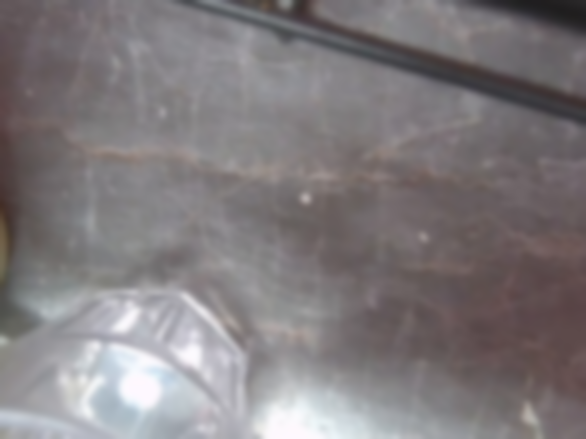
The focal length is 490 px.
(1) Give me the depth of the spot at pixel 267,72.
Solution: about 15.8cm
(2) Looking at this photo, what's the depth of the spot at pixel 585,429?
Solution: about 15.5cm
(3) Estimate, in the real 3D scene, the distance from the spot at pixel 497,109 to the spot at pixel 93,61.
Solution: about 12.8cm
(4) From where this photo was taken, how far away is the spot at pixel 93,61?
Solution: about 16.1cm
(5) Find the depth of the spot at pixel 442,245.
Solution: about 15.6cm
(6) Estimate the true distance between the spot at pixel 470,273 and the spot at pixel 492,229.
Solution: about 1.4cm
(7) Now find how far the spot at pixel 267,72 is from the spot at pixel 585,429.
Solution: about 14.4cm
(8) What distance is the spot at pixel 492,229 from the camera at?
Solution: about 15.5cm
